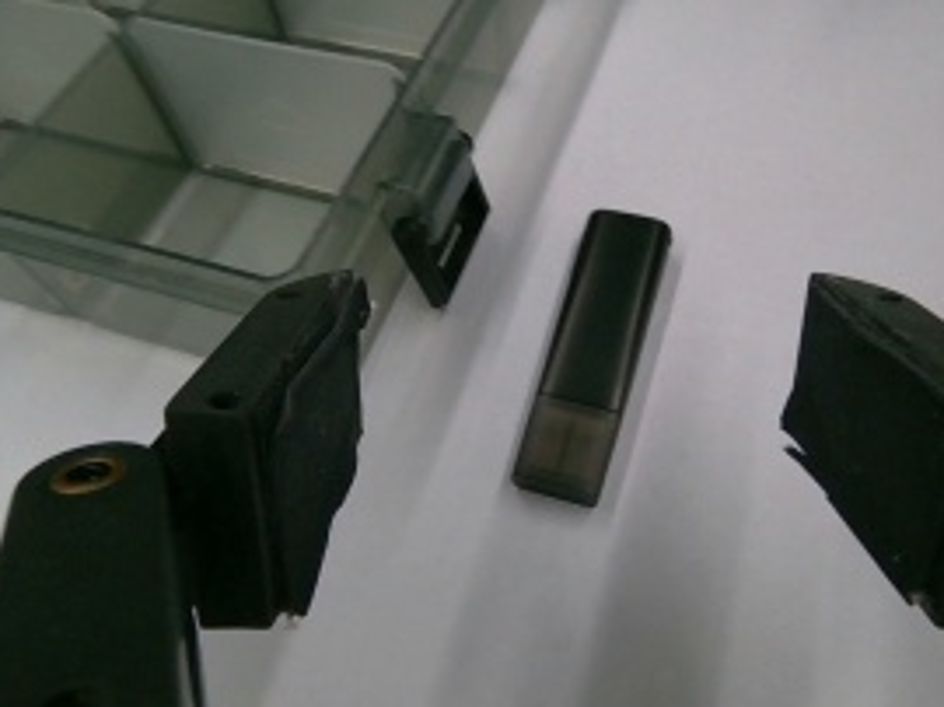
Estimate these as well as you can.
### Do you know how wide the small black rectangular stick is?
17 millimeters

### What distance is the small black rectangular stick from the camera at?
144 millimeters

